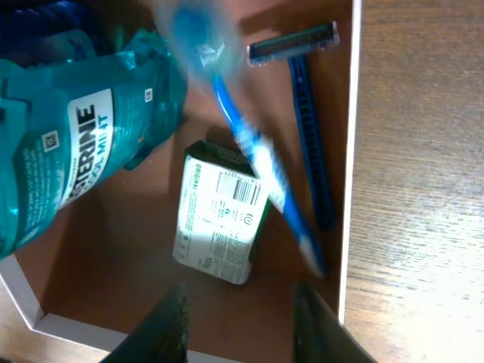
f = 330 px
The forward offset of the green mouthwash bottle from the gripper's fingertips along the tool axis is two centimetres.
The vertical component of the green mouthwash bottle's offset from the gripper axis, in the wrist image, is four centimetres up.
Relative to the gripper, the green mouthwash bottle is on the left.
